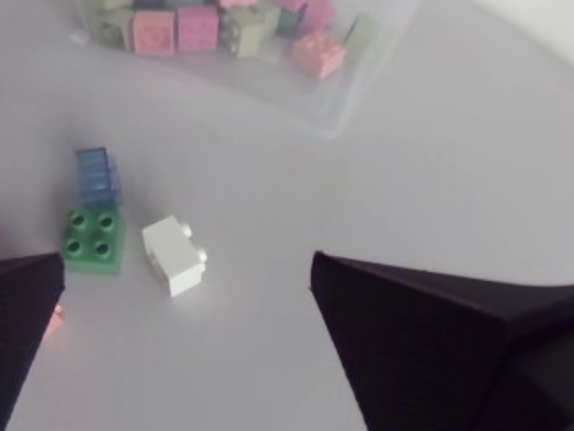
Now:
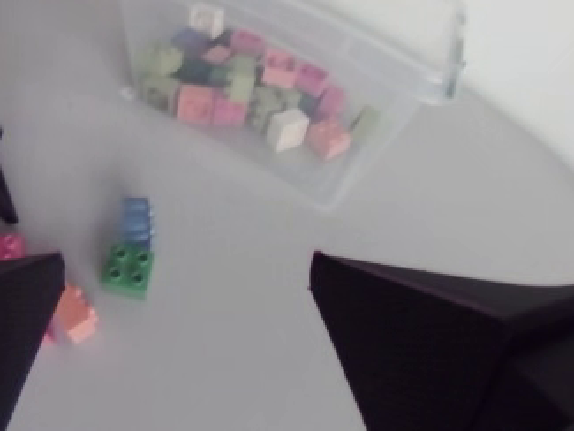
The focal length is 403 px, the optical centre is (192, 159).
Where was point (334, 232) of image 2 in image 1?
[338, 165]
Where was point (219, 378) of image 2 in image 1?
[223, 363]
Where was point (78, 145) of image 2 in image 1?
[27, 103]
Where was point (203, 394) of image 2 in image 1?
[205, 385]
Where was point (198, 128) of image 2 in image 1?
[163, 62]
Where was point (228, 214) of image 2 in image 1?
[210, 155]
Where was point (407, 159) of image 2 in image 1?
[411, 73]
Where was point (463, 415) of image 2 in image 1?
on the gripper
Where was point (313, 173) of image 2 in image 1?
[306, 93]
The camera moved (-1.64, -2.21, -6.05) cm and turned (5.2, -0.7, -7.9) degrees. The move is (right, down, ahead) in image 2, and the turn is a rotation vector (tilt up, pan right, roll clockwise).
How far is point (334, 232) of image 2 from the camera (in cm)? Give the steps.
Match in image 1: (338, 165)
Lens distortion: too large to triangulate
Depth by eye ≈ 33.1 cm
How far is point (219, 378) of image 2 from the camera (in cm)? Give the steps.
Match in image 1: (223, 363)
Lens distortion: too large to triangulate
Depth by eye ≈ 24.6 cm
